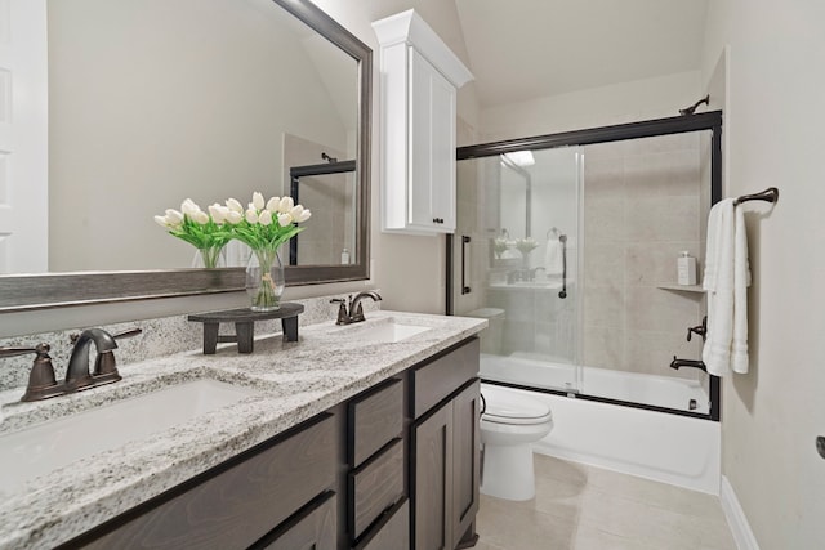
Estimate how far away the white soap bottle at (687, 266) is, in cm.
278.9
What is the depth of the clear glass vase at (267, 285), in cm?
125.6
